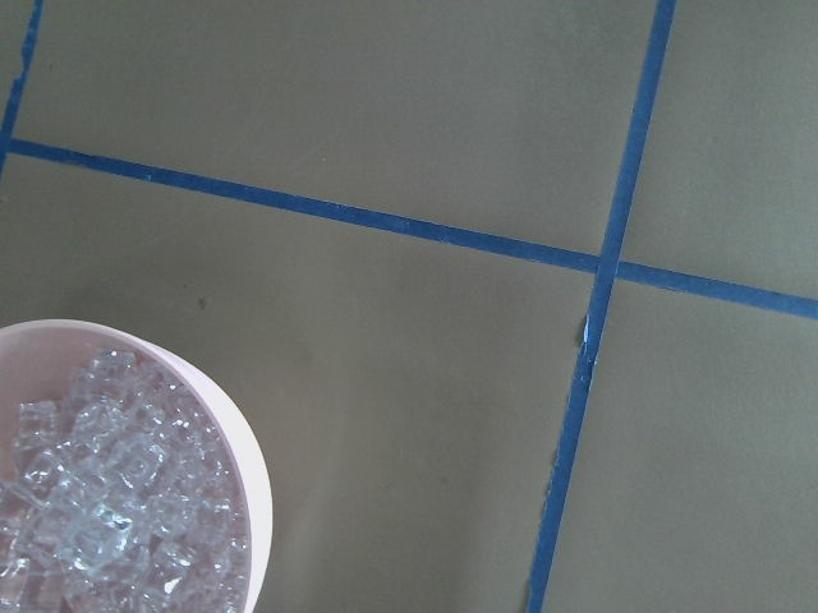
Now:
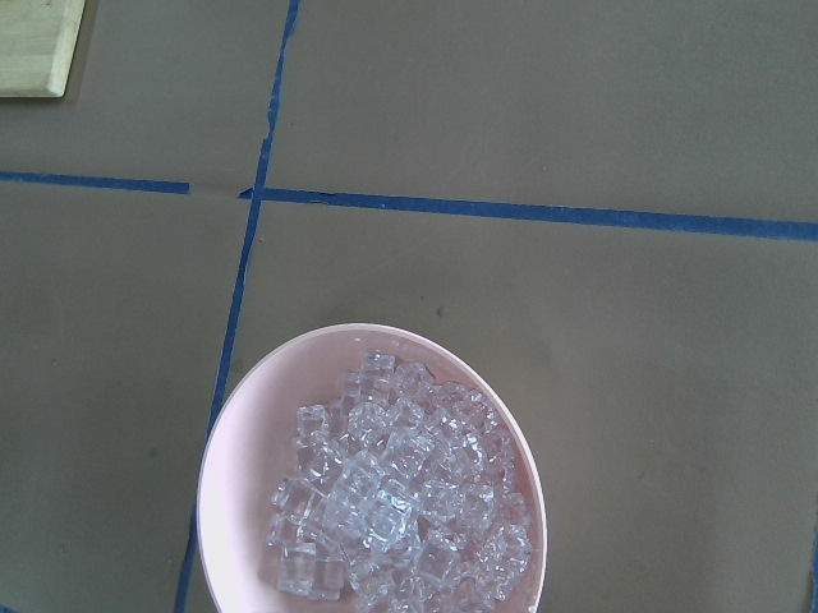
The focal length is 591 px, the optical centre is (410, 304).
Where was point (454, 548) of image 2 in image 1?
[185, 562]
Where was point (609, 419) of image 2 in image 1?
[362, 428]
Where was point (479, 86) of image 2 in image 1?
[265, 58]
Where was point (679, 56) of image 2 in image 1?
[465, 62]
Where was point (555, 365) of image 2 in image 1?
[315, 370]
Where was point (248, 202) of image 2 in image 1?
out of view
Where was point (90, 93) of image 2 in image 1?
out of view
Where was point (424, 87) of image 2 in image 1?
[206, 49]
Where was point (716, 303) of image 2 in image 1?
[472, 319]
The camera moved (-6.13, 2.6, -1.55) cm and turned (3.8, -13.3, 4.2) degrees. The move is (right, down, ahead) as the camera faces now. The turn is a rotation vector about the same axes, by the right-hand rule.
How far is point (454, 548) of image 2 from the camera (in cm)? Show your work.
In image 1: (185, 562)
Lens distortion: small
With the camera's turn undone = (185, 562) rotated by (-3.8, 13.3, -4.2) degrees = (347, 605)
Parallax in x = 347 - 454 = -107 px
Pixels from centre = 347 - 410 = -63 px
Depth = (focal length × move right - pixels from centre × move ahead) / parallax = (591 × (-6.13) - (-63) × (-1.55)) / (-107) = (-3622.83 - 97.65) / (-107) = -3720.48 / (-107) = 34.8 cm
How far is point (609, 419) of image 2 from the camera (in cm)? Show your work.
In image 1: (362, 428)
Lens distortion: small
With the camera's turn undone = (362, 428) rotated by (-3.8, 13.3, -4.2) degrees = (511, 469)
Parallax in x = 511 - 609 = -98 px
Pixels from centre = 511 - 410 = 101 px
Depth = (focal length × move right - pixels from centre × move ahead) / parallax = (591 × (-6.13) - 101 × (-1.55)) / (-98) = (-3622.83 - (-156.55)) / (-98) = -3466.28 / (-98) = 35.4 cm
